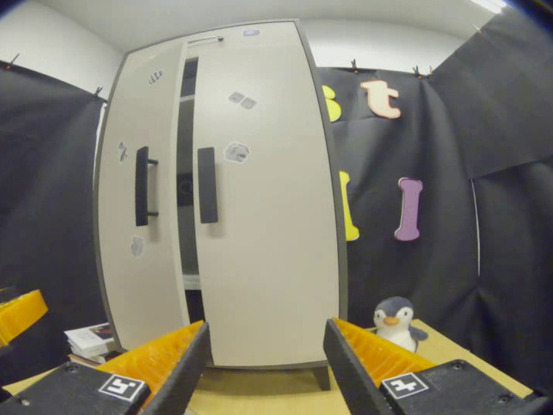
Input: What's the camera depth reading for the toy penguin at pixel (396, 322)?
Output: about 53.1 centimeters
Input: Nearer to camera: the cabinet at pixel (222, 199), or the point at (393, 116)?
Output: the cabinet at pixel (222, 199)
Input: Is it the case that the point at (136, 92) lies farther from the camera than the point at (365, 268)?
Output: no
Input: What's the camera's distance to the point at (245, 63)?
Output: about 49.0 centimeters
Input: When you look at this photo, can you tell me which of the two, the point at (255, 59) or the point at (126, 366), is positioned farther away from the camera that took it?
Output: the point at (255, 59)
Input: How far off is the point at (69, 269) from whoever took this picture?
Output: about 74.2 centimeters
